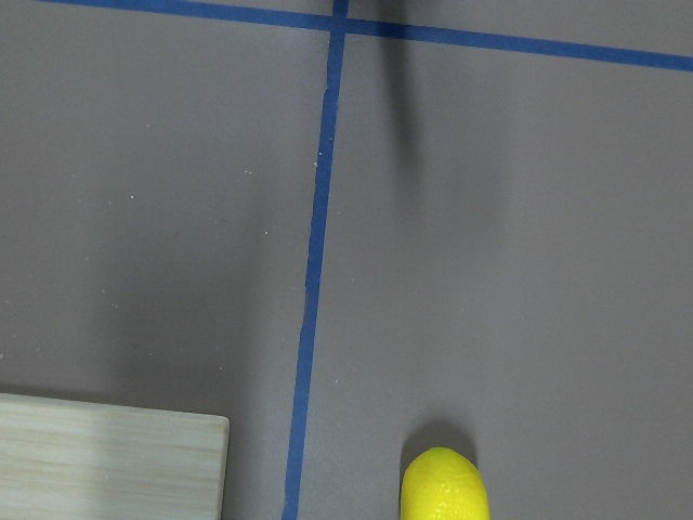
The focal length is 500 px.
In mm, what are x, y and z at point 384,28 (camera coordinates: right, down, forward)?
(25, -156, 339)

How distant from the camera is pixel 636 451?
343 millimetres

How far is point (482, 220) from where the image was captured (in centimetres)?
34.1

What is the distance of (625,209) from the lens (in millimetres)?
343

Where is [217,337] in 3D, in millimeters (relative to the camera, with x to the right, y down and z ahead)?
(-88, 53, 335)

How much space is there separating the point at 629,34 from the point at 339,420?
33.2cm

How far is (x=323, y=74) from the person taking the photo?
1.108ft

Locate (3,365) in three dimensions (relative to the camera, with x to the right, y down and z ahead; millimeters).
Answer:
(-228, 71, 331)

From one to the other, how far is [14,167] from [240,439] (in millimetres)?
236

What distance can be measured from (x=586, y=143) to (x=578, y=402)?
17.7cm

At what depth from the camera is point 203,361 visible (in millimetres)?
335

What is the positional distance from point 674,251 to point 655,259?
14 mm

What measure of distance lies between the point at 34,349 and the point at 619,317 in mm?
396

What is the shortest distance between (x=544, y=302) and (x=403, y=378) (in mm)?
109

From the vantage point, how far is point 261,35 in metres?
0.337

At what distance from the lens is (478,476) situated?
0.310m

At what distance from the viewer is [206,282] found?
0.335 metres

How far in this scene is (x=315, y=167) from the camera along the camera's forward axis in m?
0.337
